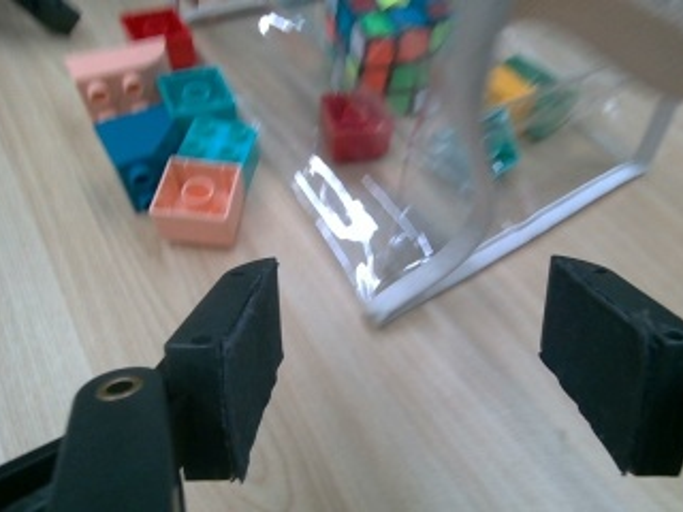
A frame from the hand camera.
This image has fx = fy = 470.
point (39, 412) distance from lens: 17.1 cm
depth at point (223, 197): 21.2 cm
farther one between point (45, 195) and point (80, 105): point (80, 105)
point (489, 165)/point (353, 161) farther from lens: point (353, 161)
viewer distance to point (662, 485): 17.0 cm
